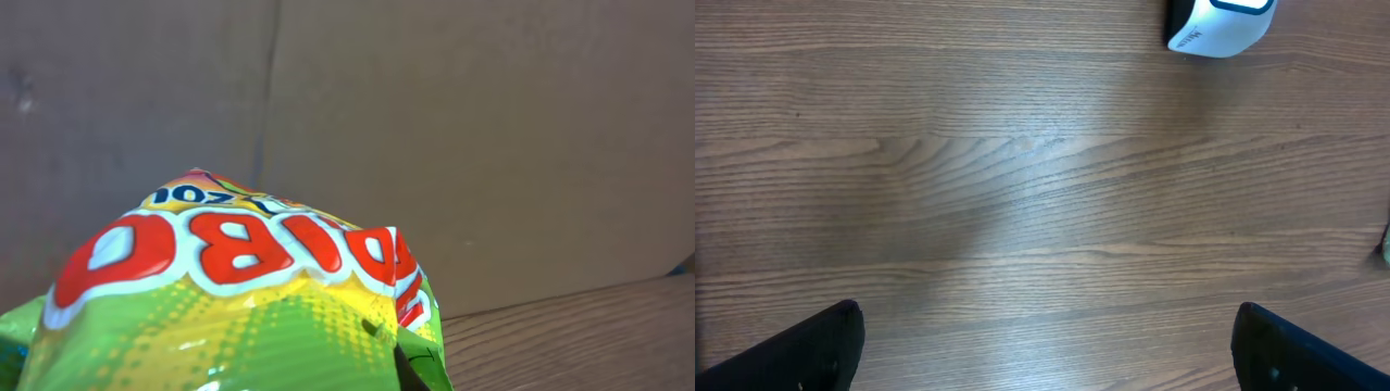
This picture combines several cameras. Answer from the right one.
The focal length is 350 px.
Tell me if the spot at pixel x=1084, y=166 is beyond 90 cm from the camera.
no
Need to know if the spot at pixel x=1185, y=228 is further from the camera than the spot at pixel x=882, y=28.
yes
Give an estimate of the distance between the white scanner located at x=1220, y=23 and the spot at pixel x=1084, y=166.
19.4 cm
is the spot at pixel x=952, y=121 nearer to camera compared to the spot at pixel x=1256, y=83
yes
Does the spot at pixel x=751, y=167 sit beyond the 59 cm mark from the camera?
no
